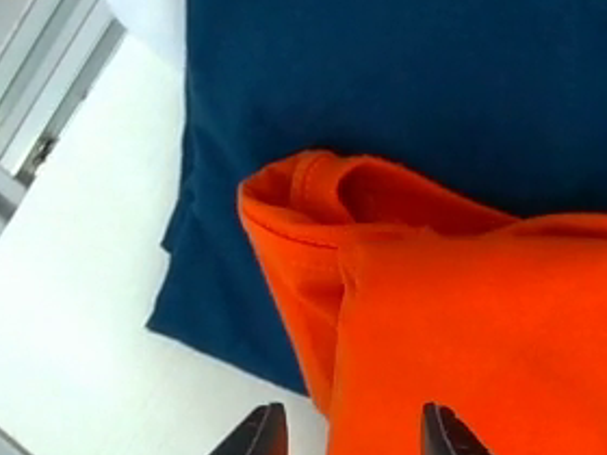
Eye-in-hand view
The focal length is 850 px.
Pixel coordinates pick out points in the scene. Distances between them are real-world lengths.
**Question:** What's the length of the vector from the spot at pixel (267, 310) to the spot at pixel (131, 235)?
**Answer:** Approx. 70 mm

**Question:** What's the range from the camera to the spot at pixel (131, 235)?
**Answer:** Approx. 352 mm

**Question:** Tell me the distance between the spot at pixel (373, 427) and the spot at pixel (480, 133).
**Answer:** Approx. 92 mm

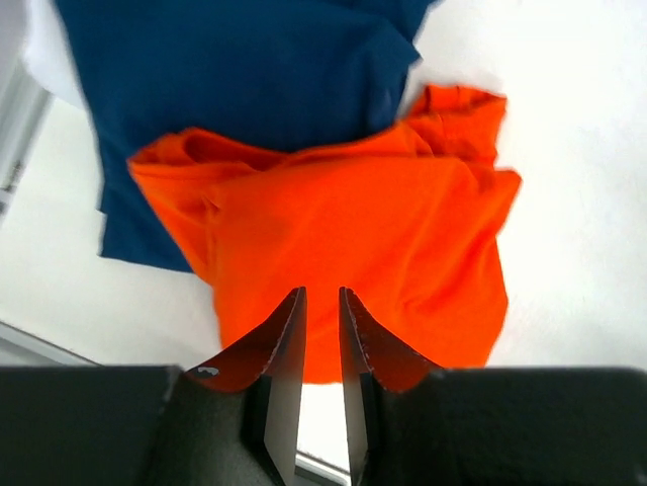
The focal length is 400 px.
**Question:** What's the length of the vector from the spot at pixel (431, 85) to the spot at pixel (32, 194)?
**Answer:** Approx. 296 mm

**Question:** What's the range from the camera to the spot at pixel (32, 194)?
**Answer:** Approx. 286 mm

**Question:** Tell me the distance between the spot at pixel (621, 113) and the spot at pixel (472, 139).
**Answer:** Approx. 127 mm

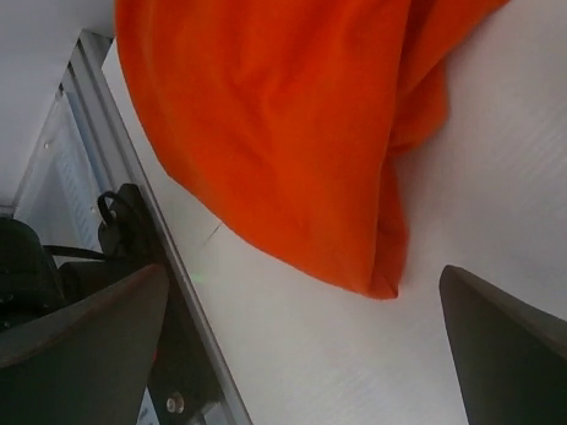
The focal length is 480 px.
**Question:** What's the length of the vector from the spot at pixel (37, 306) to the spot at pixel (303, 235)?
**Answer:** Approx. 156 mm

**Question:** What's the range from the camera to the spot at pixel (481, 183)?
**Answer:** Approx. 202 mm

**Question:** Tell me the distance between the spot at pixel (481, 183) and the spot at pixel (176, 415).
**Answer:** Approx. 249 mm

